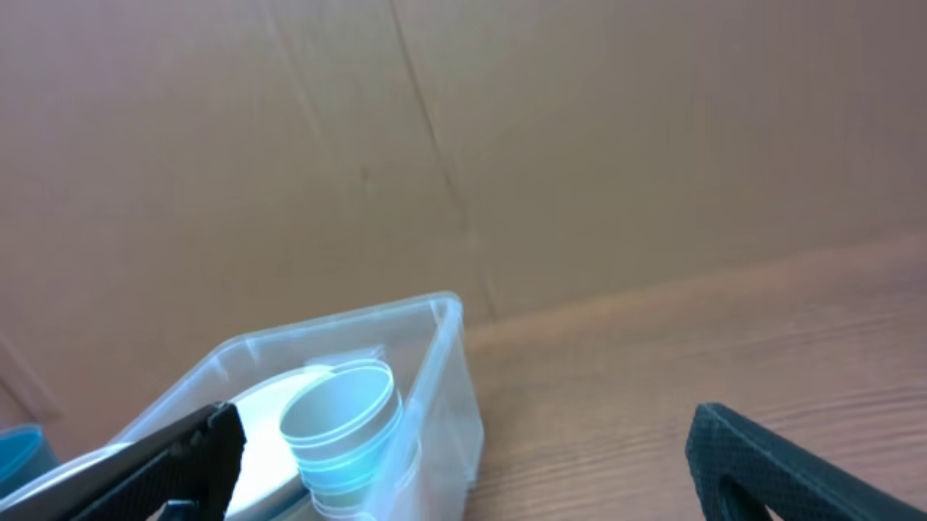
the container at pixel (x=403, y=333) offset from the fingertips along pointing direction (inches):
13
the container at pixel (x=403, y=333) sideways distance from gripper (inches):
2 left
